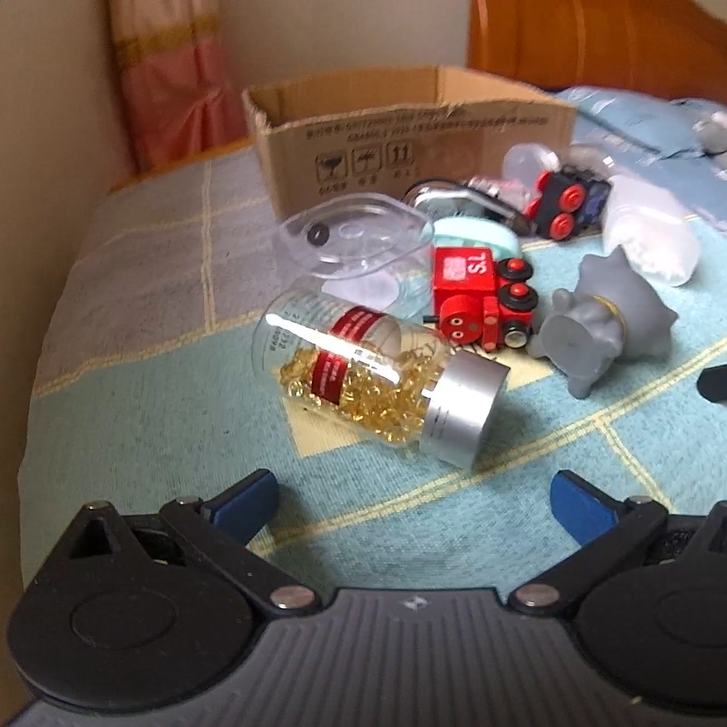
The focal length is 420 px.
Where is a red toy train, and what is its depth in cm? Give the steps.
Position in the image: (482, 301)
Edges: (433, 292), (536, 305)
Size in the image = √((536 − 433)² + (305 − 292)²) = 104 px
Actual size ≈ 4.8 cm
Depth = focal length × actual size ÷ size in the image = 420 × 4.8 ÷ 104 = 19.4 cm
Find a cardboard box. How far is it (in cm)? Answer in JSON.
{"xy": [371, 130], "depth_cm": 23.1}
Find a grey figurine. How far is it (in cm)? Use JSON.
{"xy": [613, 316], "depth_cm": 15.5}
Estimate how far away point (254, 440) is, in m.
0.163
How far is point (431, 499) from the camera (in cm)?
14.9
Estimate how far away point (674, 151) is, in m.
0.788
